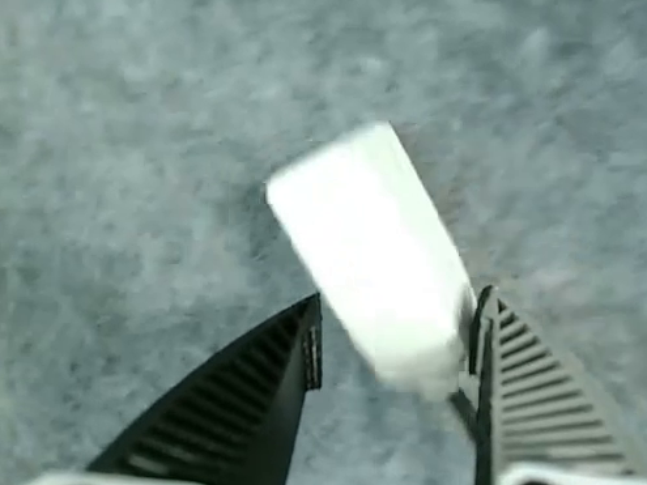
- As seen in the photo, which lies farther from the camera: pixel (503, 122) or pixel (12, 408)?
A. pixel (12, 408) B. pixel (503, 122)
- A
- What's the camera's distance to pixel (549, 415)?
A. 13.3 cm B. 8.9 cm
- B
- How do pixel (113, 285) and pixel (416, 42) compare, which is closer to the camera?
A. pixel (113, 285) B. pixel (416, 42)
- B
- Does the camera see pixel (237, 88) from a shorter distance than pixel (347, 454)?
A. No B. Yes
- B
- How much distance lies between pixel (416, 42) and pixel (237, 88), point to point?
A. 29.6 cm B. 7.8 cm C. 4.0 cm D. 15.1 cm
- C
